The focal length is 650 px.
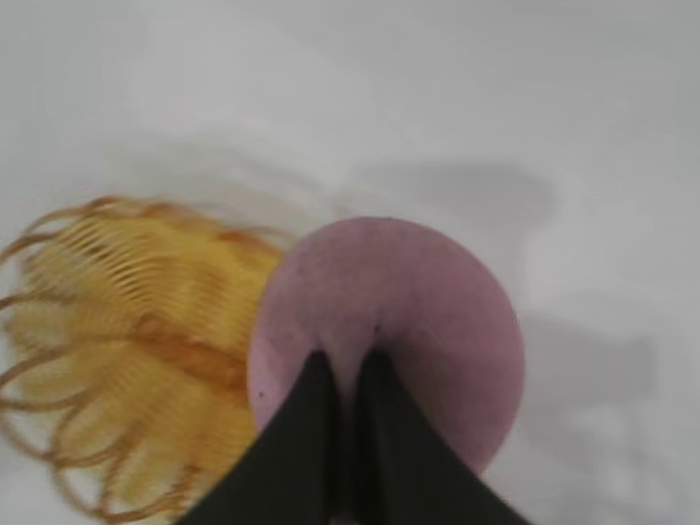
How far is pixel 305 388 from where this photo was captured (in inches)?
4.12

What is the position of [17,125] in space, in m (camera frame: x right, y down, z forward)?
(-0.156, -0.064, 0.309)

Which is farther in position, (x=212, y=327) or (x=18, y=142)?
(x=18, y=142)

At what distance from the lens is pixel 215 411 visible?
255 mm

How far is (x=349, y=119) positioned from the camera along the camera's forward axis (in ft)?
0.930

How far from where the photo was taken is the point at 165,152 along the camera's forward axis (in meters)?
0.297

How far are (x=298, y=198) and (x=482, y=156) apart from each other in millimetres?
81

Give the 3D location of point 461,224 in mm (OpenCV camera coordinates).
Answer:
(47, -16, 275)

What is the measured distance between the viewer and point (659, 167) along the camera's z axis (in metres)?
0.263

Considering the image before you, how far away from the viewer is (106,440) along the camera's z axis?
0.845ft

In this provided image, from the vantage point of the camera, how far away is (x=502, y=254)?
0.272 meters

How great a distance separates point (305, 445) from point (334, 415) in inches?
0.57

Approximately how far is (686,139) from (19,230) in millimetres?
292

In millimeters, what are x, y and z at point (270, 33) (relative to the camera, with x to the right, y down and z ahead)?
(-36, -103, 290)

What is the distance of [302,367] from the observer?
0.118 m

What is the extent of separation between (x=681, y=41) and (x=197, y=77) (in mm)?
205

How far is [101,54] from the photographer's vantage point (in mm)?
303

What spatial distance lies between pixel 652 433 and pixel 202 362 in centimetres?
17.8

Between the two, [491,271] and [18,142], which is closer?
[491,271]

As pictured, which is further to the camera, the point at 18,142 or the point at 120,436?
the point at 18,142

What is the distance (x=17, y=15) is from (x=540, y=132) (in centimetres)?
24.9
